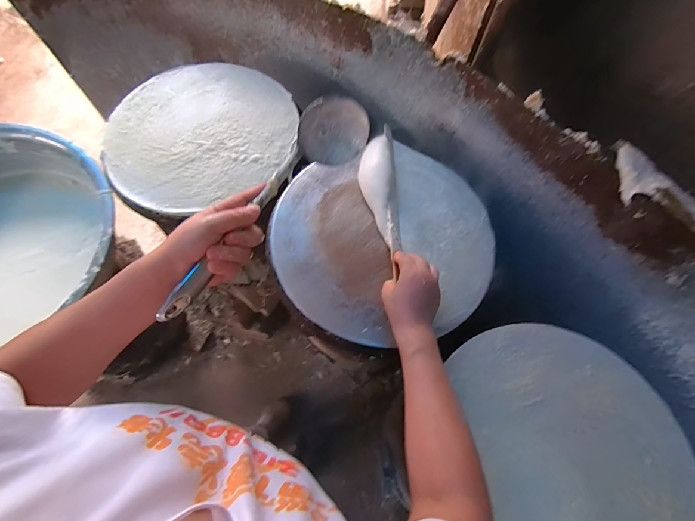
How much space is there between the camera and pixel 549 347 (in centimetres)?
54.6

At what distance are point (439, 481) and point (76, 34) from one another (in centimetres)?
122.9

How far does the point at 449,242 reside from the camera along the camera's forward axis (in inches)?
23.36

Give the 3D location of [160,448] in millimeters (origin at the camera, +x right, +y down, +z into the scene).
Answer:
(-151, 152, 283)

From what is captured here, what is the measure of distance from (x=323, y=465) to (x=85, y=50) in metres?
1.47

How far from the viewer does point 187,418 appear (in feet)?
1.11

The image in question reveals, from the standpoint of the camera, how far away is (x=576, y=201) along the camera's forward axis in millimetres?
592

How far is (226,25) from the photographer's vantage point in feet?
2.86

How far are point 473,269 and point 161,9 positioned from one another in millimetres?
979

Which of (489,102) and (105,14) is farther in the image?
(105,14)

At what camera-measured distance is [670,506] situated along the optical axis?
1.508 ft

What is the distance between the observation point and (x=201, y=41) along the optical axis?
0.93m

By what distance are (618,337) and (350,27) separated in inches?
30.64

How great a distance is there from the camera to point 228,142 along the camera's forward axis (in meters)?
0.67

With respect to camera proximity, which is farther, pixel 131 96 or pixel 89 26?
pixel 89 26

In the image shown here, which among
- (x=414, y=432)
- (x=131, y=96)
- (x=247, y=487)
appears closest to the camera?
(x=247, y=487)

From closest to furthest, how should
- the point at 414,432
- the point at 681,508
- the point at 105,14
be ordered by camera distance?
the point at 414,432 → the point at 681,508 → the point at 105,14

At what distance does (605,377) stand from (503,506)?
24.7 centimetres

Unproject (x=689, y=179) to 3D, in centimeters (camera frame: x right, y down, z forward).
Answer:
(74.2, -17.6, 75.8)

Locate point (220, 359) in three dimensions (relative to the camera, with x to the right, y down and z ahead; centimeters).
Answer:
(-51.3, 40.1, 141.1)

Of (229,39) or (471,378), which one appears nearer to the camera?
(471,378)

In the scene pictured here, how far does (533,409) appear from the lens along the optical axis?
0.51 metres

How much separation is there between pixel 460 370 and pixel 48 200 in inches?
42.58
